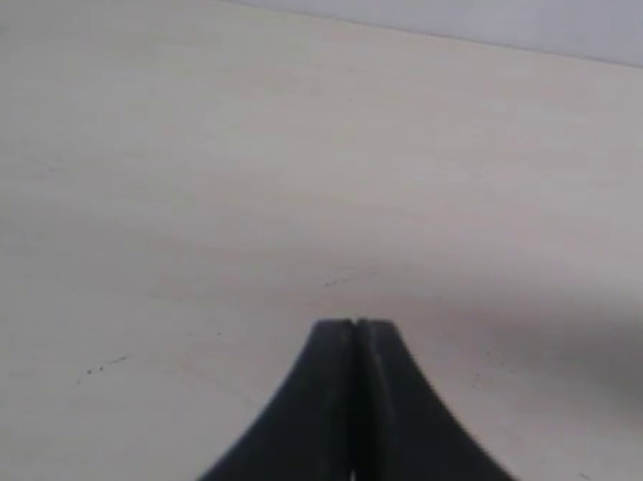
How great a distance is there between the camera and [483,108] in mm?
553

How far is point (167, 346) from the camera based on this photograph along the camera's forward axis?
34.3 centimetres

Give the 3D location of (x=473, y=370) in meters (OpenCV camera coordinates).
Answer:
(0.074, 0.063, 0.348)

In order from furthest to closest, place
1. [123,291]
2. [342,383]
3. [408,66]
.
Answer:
[408,66]
[123,291]
[342,383]

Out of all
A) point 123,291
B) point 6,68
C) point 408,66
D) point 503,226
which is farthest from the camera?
point 408,66

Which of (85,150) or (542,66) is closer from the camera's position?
(85,150)

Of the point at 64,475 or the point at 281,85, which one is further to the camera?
the point at 281,85

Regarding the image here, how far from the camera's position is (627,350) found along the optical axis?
1.207 feet

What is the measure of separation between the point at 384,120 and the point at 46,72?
0.25m

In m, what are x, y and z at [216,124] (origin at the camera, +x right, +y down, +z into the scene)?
(-0.073, -0.081, 0.493)

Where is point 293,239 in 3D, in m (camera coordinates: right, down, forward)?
(-0.016, -0.001, 0.408)

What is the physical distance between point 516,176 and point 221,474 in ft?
1.43

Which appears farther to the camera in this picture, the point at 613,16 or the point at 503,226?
the point at 613,16

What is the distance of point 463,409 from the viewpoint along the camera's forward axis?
0.33 metres

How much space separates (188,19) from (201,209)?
0.891ft

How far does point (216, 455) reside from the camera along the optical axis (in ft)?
0.99

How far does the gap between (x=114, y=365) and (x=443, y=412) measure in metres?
0.27

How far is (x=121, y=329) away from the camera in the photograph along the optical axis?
0.35 meters

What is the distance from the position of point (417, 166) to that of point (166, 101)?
0.19m

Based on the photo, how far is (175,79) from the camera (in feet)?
1.75

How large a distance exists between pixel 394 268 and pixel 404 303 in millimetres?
27

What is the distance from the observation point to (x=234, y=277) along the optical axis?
0.38 metres

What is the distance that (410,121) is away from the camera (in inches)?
20.66
